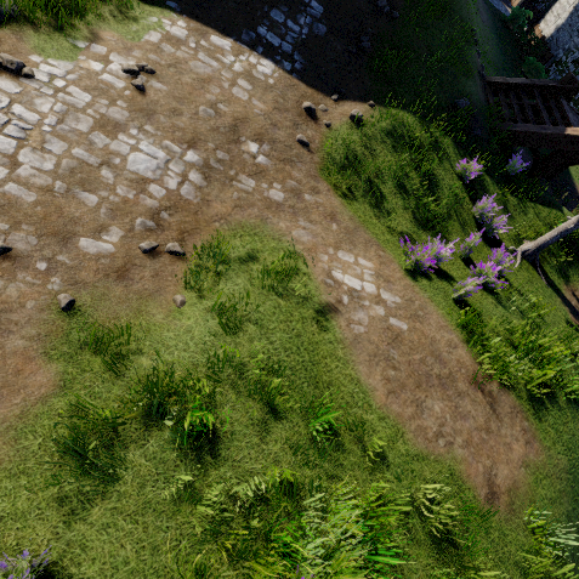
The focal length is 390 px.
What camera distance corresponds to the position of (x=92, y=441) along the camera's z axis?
404 centimetres

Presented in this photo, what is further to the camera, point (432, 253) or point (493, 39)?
point (493, 39)

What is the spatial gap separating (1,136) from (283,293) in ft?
14.1

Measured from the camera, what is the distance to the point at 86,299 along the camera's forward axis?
204 inches

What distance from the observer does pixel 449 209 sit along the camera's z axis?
9030mm

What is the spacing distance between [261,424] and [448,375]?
3.19m

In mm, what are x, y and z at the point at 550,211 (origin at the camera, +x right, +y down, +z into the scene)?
(7302, -2161, 10366)

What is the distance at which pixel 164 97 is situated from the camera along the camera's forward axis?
7319 millimetres

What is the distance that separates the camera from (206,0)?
8.96 metres

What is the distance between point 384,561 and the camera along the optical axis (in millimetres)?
3779

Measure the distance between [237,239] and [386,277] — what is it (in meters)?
2.72

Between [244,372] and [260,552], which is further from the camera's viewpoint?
[244,372]

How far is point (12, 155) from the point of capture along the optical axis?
5.77m

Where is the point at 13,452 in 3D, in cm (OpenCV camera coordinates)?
(-271, 163, 403)

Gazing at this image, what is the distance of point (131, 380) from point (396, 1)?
11.5m

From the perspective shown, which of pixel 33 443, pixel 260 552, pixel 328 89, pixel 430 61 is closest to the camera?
pixel 260 552

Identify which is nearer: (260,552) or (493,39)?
(260,552)

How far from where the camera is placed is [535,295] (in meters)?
8.73

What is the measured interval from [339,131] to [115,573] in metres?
8.61

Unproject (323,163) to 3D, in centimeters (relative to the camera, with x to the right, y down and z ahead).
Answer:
(76, -265, 847)

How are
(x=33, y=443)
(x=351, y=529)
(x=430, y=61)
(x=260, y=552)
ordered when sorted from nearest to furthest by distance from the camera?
1. (x=260, y=552)
2. (x=351, y=529)
3. (x=33, y=443)
4. (x=430, y=61)

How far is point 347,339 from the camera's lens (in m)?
5.64

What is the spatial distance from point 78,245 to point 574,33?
3218 cm
